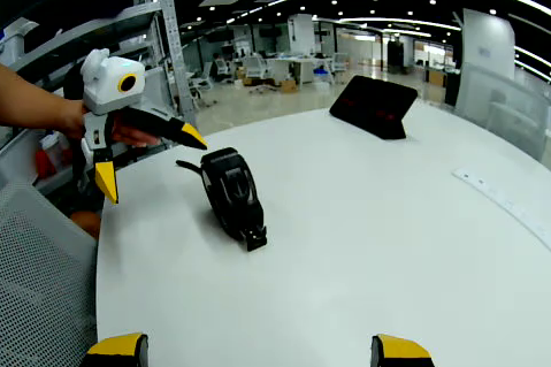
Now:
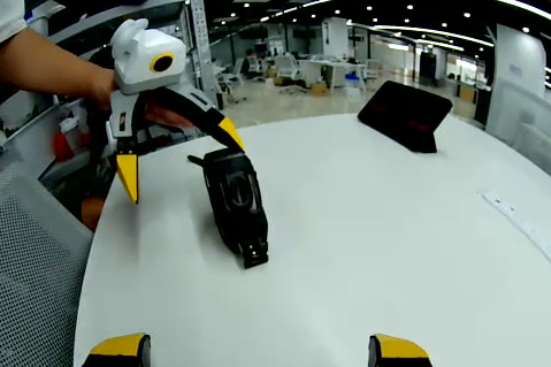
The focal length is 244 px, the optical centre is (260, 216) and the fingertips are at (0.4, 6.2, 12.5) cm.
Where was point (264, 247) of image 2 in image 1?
[263, 232]
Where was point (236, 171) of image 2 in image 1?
[233, 168]
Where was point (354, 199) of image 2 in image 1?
[335, 186]
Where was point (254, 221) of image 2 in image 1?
[252, 210]
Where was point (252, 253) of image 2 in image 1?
[253, 237]
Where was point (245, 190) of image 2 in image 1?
[243, 183]
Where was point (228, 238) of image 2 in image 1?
[230, 227]
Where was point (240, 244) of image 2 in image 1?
[242, 231]
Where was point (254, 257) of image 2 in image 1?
[256, 240]
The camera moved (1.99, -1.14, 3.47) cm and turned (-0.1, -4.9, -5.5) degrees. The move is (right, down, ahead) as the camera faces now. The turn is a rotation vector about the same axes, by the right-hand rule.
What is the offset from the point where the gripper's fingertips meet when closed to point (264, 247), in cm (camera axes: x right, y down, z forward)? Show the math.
Same point in image 1: (263, 232)
Lens distortion: small
Without the rotation = (263, 232) rotated by (0.1, 4.9, 5.5) degrees = (282, 233)
Parallax in x = 282 − 264 = 18 px
Pixels from centre = 282 − 260 = 22 px
Depth = (focal length × move right − pixels from centre × move ahead) ÷ parallax = (244 × 1.99 − 22 × 3.47) ÷ 18 = (485.56 − 76.34) ÷ 18 = 409.22 ÷ 18 = 22.7 cm
Right of the camera = (x − centre x) × depth ÷ focal length = (264 − 260) × 22.7 ÷ 244 = 0.4 cm
Down from the camera = (y − centre y) × depth ÷ focal length = (247 − 216) × 22.7 ÷ 244 = 2.9 cm
Offset = (right, down, depth) − fingertips = (0.4, 2.9, 22.7) − (0.4, 6.2, 12.5) = (0.0, -3.3, 10.2) cm
Between the fingers? no
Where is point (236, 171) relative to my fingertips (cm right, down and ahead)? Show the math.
Same point in image 1: (233, 168)
Lens distortion: small
Without the rotation = (233, 168) rotated by (0.1, 4.9, 5.5) degrees = (259, 166)
Parallax in x = 259 − 236 = 23 px
Pixels from centre = 259 − 260 = -1 px
Depth = (focal length × move right − pixels from centre × move ahead) ÷ parallax = (244 × 1.99 − (-1) × 3.47) ÷ 23 = (485.56 − (-3.47)) ÷ 23 = 489.03 ÷ 23 = 21.3 cm
Right of the camera = (x − centre x) × depth ÷ focal length = (236 − 260) × 21.3 ÷ 244 = -2.1 cm
Down from the camera = (y − centre y) × depth ÷ focal length = (171 − 216) × 21.3 ÷ 244 = -3.9 cm
Offset = (right, down, depth) − fingertips = (-2.1, -3.9, 21.3) − (0.4, 6.2, 12.5) = (-2.5, -10.1, 8.8) cm
Between the fingers? no
